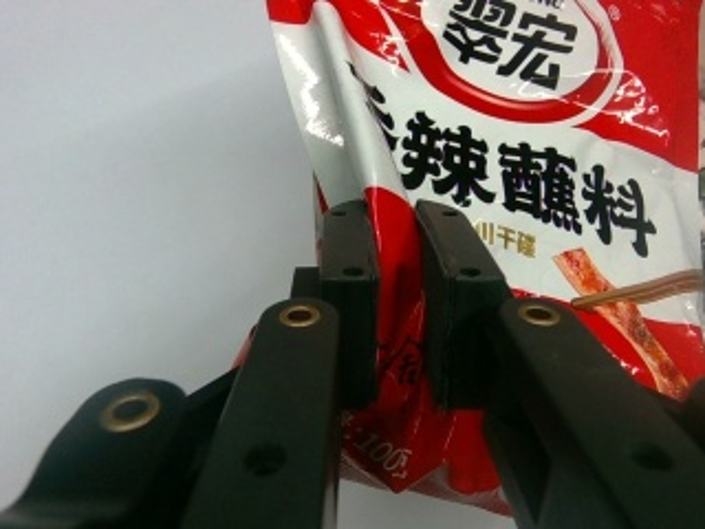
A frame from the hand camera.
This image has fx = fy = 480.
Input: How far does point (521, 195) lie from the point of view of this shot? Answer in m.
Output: 0.127 m.
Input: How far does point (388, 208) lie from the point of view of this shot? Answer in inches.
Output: The camera is 4.2 in from point (388, 208).
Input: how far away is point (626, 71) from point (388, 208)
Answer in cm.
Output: Close to 10.4 cm.
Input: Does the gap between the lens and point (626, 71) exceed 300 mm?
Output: Nope
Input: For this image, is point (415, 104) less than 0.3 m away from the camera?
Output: Yep
